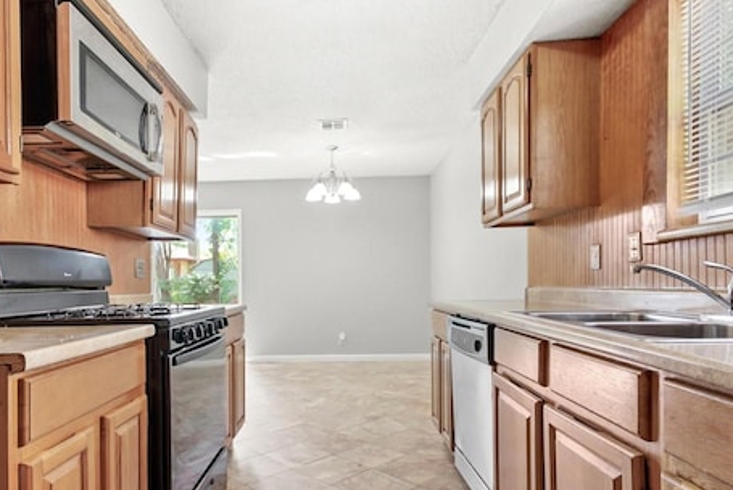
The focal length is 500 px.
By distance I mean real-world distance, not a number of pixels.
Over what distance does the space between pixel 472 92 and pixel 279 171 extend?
3.21 meters

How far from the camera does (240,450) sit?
2956mm

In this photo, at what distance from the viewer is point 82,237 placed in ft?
7.59

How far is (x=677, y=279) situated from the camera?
175cm

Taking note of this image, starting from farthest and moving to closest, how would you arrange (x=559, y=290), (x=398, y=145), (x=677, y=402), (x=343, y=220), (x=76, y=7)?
1. (x=343, y=220)
2. (x=398, y=145)
3. (x=559, y=290)
4. (x=76, y=7)
5. (x=677, y=402)

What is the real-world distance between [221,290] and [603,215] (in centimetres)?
499

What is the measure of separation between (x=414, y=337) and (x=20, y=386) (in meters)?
5.77

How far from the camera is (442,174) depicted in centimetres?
594

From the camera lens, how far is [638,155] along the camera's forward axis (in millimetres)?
2177

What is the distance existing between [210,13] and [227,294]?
4.31 m

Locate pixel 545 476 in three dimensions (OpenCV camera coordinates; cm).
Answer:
(52, 68, 148)

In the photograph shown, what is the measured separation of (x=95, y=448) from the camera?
3.96 ft

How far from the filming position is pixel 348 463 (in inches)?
109

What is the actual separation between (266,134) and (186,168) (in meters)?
1.68

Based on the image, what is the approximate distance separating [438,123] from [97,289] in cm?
319

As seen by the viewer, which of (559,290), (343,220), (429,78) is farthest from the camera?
(343,220)

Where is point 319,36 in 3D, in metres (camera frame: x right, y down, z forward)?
(-0.28, -1.17, 2.90)

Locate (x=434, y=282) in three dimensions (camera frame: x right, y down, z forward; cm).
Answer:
(82, 49, 632)

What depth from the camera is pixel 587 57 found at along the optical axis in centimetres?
250

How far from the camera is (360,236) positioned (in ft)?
21.4

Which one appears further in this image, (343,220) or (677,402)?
(343,220)

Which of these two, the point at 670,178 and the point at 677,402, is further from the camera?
the point at 670,178

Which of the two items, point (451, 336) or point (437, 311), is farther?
point (437, 311)
